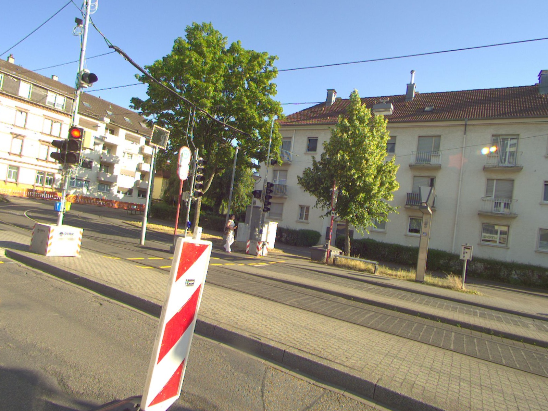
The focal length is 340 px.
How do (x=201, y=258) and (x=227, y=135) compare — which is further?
(x=227, y=135)

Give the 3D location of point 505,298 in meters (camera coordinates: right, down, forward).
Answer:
(8.88, 3.46, 12.98)

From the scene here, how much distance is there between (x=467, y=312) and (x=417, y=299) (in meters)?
1.30

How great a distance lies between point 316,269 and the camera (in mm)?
12960

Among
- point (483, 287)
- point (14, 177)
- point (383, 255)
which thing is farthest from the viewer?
point (14, 177)

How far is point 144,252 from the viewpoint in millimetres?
11127

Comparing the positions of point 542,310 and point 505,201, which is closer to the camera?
point 542,310

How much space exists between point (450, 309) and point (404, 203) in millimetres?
17147

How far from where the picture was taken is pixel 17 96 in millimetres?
40880

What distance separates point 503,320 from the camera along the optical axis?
28.4ft

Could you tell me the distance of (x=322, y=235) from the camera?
28.1 metres

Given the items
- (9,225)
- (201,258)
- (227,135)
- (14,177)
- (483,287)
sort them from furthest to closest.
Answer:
(14,177)
(227,135)
(483,287)
(9,225)
(201,258)

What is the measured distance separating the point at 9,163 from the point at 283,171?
113 ft

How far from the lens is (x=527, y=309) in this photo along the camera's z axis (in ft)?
33.8

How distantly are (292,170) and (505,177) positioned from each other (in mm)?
15671

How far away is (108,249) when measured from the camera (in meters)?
10.5

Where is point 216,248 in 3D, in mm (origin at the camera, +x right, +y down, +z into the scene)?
(-2742, 1948, 15954)

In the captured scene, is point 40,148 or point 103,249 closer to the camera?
point 103,249

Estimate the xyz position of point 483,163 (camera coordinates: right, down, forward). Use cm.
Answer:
(1413, -273, 2302)

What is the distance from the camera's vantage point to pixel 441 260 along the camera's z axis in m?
19.8

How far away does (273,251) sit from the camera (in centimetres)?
1788

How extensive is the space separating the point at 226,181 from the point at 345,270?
88.9 ft

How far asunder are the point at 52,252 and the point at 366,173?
11.1m
